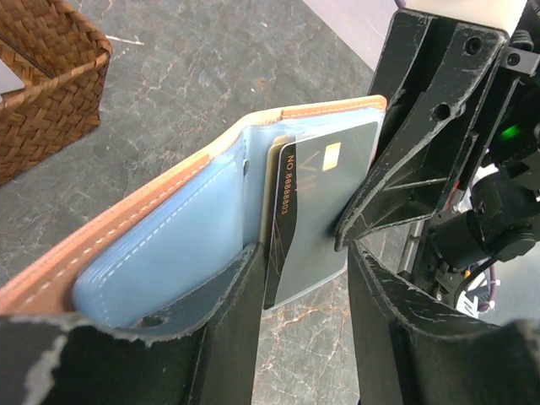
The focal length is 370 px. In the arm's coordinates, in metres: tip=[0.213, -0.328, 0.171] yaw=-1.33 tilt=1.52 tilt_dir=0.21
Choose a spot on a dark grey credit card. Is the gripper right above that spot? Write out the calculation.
Dark grey credit card: pixel (321, 202)
Where the gripper would land: (290, 261)
Offset right in the picture ≈ 0.003 m
Offset up in the picture ≈ 0.019 m
Picture right, in the arm's axes = (cos(yaw), sin(yaw)) = (cos(-1.33), sin(-1.33)) = (0.238, -0.971)
Picture up, in the arm's axes = (-sin(yaw), cos(yaw)) = (0.971, 0.238)
Move = offset right × picture right + offset up × picture up = 0.003 × (0.238, -0.971) + 0.019 × (0.971, 0.238) = (0.019, 0.002) m
Target = tip + move = (0.213, -0.328) + (0.019, 0.002) = (0.232, -0.326) m
Distance to move = √(0.019² + 0.002²) = 0.019 m
Lined up (within 0.02 m)? 0.019 < 0.02, so yes
